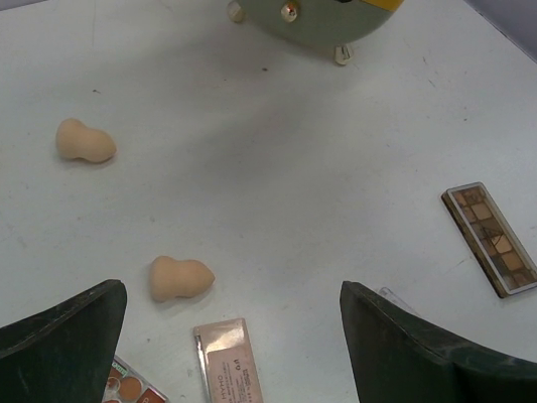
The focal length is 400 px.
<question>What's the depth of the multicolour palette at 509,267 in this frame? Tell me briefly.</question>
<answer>Looks like 16.3 in.</answer>
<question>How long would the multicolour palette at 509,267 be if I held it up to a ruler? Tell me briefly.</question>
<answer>Around 5.1 in long.</answer>
